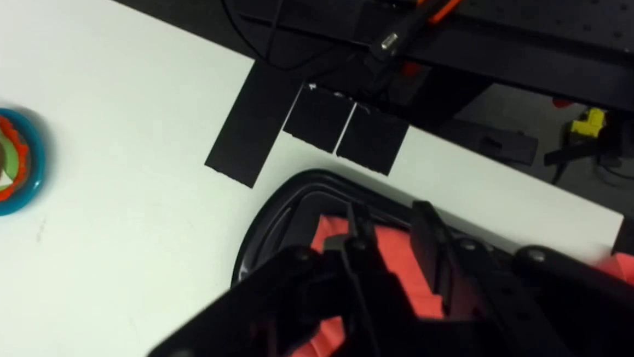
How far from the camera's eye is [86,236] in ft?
1.207

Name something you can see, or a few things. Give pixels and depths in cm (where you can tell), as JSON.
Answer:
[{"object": "peach t-shirt", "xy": [412, 281]}, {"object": "teal plate", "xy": [37, 149], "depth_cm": 36.7}, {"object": "black tray", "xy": [338, 185], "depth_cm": 33.1}]

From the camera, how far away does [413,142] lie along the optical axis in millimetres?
347

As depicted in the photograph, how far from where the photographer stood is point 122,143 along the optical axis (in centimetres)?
37.0

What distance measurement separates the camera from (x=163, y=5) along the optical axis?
43.83 inches

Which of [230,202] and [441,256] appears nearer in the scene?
[441,256]

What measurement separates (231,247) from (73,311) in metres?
0.159

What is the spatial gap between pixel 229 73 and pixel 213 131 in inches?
2.15

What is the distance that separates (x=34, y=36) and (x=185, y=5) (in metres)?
0.806

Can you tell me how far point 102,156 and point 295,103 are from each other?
18.6 cm

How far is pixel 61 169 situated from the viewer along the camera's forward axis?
0.374 m

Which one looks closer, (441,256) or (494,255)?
(441,256)

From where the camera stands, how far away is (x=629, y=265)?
1.039 feet

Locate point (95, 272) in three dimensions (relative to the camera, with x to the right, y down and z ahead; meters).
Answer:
(-0.203, 0.086, 0.365)

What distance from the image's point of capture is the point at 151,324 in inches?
14.08

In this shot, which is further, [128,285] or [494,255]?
[128,285]

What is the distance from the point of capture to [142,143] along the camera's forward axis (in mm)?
369

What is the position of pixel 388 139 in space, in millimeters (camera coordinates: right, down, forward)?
(62, -34, 349)
